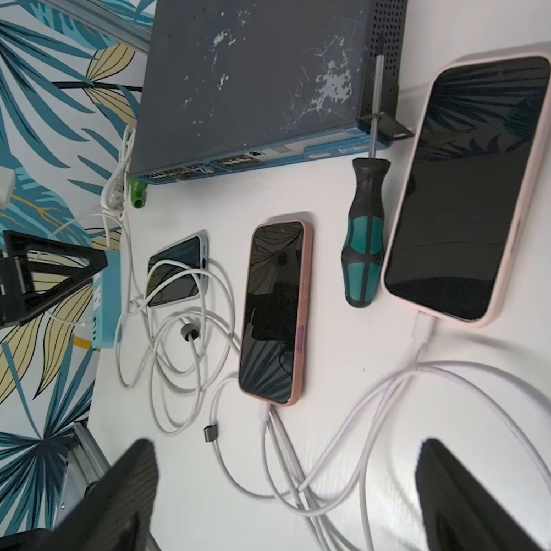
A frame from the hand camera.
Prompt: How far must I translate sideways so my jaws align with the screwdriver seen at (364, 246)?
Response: right 5.3 centimetres

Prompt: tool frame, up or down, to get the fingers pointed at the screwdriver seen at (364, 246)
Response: down

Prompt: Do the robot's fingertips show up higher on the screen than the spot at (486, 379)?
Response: no

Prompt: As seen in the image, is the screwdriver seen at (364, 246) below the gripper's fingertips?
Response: no

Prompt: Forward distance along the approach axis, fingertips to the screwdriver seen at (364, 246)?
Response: about 16.6 centimetres

